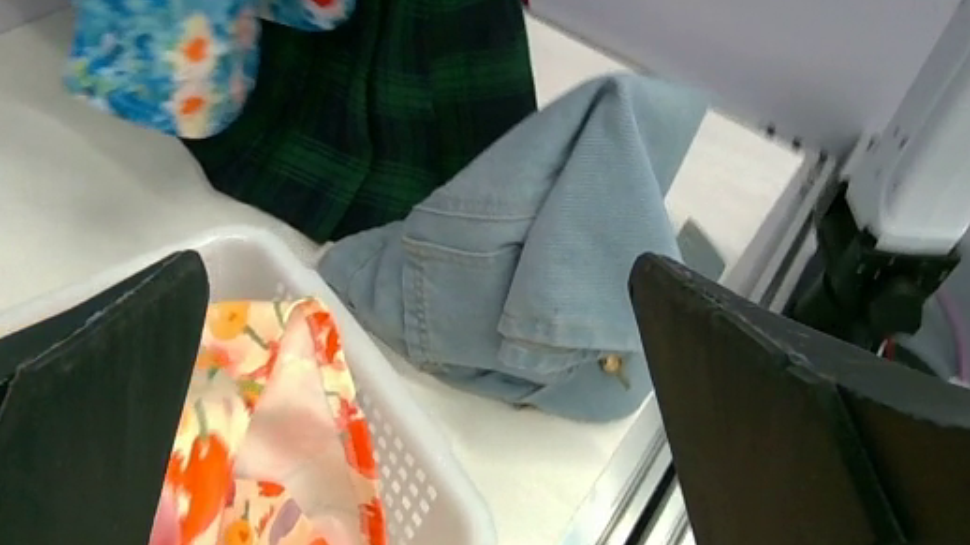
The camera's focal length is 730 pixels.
Question: how much to nudge the hand left or right for the plaid garment @ column 366, row 113
No need to be exact. Use a full sentence.
Answer: The side-to-side move that centers the gripper on the plaid garment @ column 366, row 113 is 2 in left.

Question: How far must the jaws travel forward to reach the level of the plaid garment @ column 366, row 113? No need to be exact. Use a full sentence.
Answer: For the fingertips to be even with the plaid garment @ column 366, row 113, the arm must advance 13 in.

